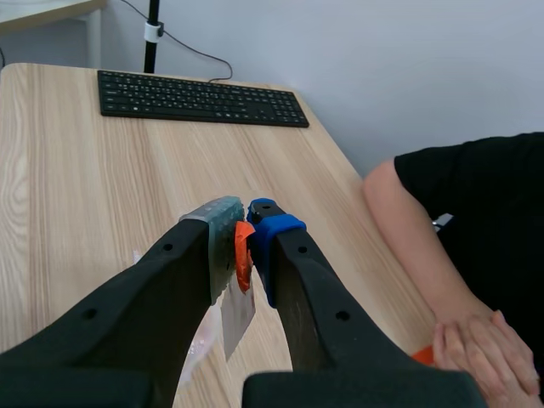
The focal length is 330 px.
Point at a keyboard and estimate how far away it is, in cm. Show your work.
Position in the image: (200, 97)
Endpoints: (98, 92), (299, 105)
Apparent span = √((299 − 98)² + (105 − 92)²) = 201 px
True span ≈ 41.2 cm
Depth = focal length × true span / apparent span = 330 × 41.2 / 201 = 67.6 cm
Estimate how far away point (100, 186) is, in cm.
45.7
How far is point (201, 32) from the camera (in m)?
0.826
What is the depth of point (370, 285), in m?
0.503
